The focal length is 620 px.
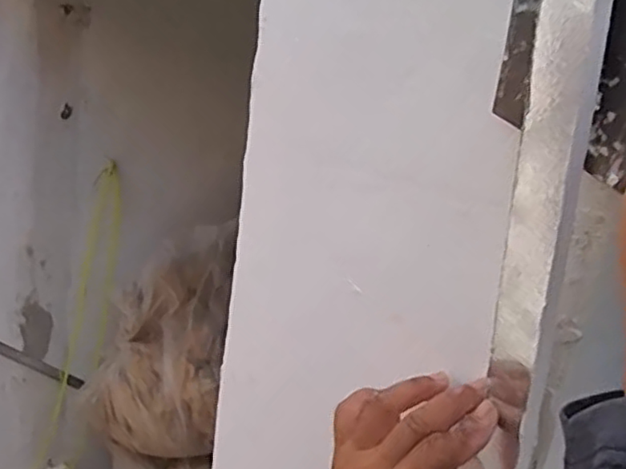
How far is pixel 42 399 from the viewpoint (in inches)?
88.05

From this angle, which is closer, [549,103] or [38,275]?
[549,103]

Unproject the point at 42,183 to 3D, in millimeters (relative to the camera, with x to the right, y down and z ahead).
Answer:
(-905, -168, 2011)

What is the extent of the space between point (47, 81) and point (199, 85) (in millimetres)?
484

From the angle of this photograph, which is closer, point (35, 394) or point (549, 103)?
point (549, 103)

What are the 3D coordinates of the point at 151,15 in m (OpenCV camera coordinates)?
(-0.503, -0.682, 1.871)

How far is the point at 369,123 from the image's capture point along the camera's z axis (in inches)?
17.31

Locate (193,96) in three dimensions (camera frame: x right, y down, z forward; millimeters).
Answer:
(-395, -456, 2014)

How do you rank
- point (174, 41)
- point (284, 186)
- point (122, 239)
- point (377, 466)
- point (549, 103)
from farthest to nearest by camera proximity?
point (122, 239)
point (174, 41)
point (284, 186)
point (377, 466)
point (549, 103)

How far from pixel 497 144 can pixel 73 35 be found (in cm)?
178.1

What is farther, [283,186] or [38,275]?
[38,275]

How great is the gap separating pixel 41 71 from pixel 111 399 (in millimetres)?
1074

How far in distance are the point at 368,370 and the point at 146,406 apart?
163.8 cm

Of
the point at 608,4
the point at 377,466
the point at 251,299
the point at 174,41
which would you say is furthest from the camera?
the point at 174,41

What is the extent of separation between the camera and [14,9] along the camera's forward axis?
1718 millimetres

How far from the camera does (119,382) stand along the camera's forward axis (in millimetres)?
2036

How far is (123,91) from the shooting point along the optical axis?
1950 millimetres

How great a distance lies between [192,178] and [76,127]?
16.28 inches

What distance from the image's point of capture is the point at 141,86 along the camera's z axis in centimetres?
196.3

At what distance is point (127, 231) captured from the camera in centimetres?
212.2

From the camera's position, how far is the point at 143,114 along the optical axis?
200.0cm

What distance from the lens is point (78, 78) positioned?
1904 mm

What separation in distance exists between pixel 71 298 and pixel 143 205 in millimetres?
421
